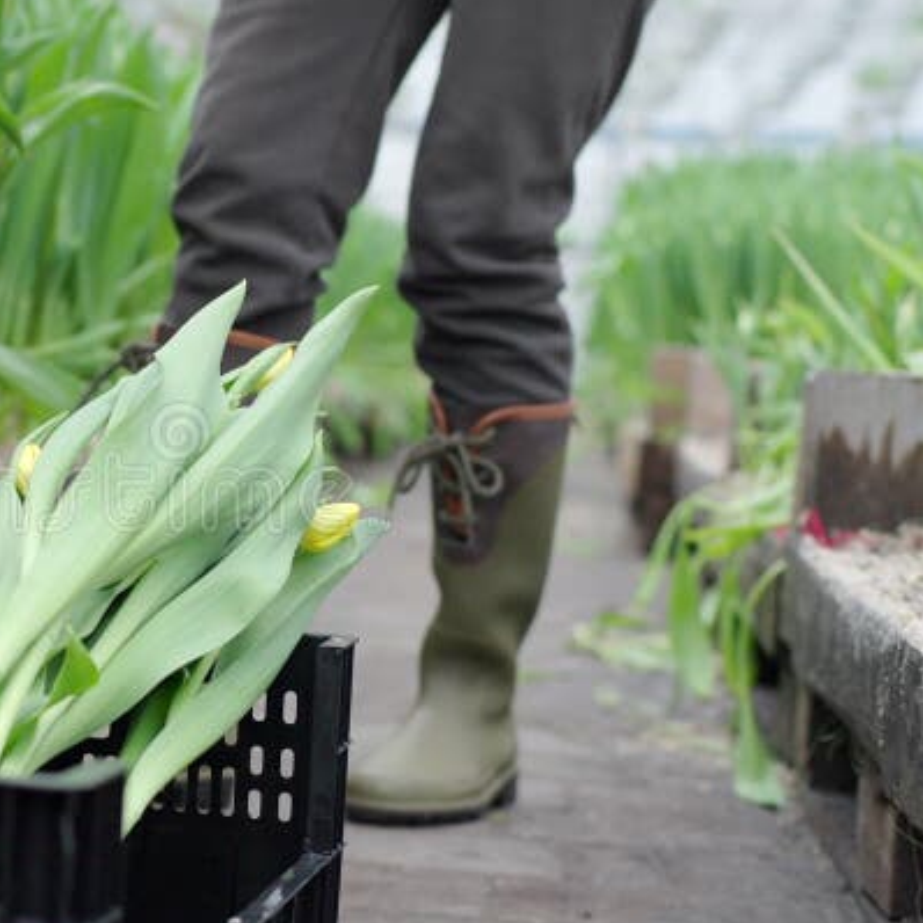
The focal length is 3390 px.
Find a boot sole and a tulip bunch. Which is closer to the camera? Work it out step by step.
Boot sole: at (434, 812), depth: about 225.9 cm
Tulip bunch: at (114, 583), depth: about 164.7 cm
Compare the depths: 164.7 < 225.9
Closer: tulip bunch
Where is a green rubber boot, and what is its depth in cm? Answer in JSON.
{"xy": [471, 615], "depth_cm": 232.3}
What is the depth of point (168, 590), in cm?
164.0
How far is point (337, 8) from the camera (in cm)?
222.4
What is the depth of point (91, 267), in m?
2.757
